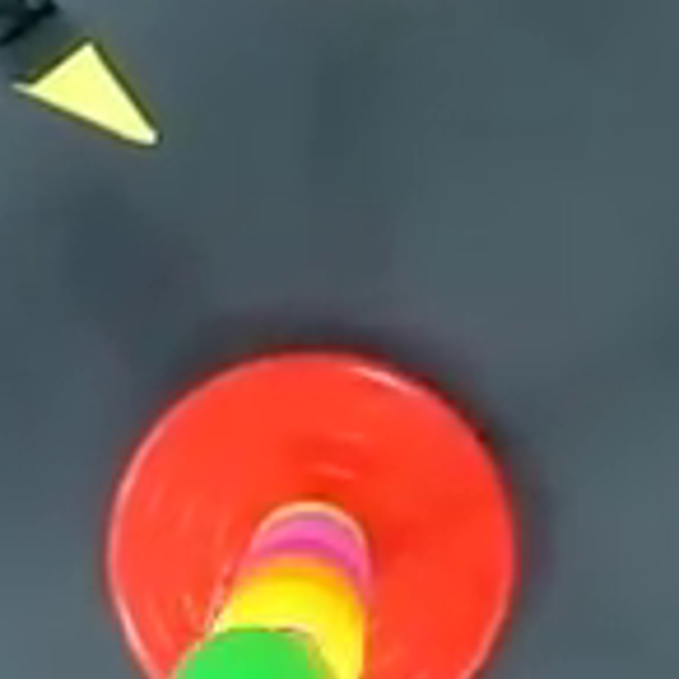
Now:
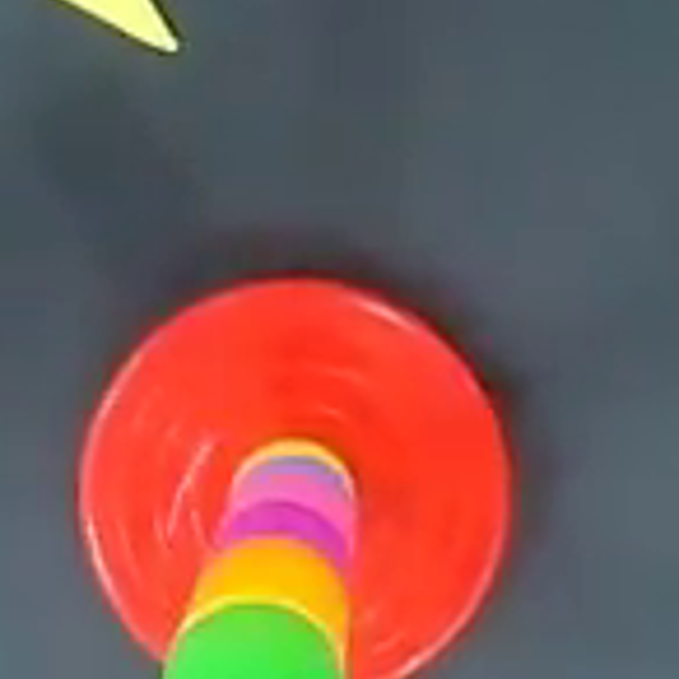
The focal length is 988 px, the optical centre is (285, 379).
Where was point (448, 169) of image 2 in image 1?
[430, 239]
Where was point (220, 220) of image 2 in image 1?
[221, 305]
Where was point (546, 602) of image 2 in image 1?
[561, 641]
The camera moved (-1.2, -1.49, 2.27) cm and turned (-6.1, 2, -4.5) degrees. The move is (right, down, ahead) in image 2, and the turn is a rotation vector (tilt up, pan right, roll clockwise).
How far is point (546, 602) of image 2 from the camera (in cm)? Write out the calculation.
In image 1: (561, 641)
Lens distortion: too large to triangulate
Estimated depth ≈ 39.8 cm
